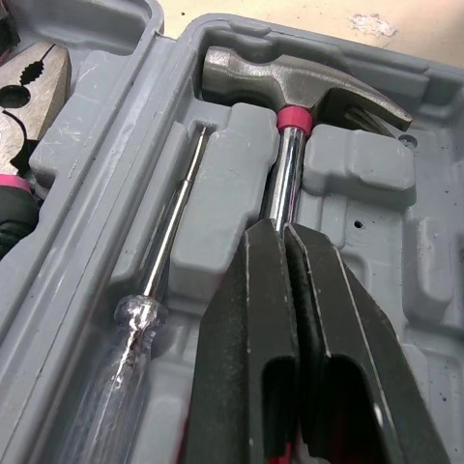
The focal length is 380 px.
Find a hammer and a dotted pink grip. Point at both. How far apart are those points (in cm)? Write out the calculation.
Hammer: pixel (304, 91), depth ≈ 13.3 cm
Dotted pink grip: pixel (292, 116), depth ≈ 12.9 cm
Difference in the image plane ≈ 1.1 cm
Depth difference = 13.3 - 12.9 = 0.4 cm
Distance = √(difference in the image plane² + depth difference²) = √(1.1² + 0.4²) = 1.2 cm
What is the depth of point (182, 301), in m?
0.101
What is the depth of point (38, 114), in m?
0.118
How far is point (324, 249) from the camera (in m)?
0.084
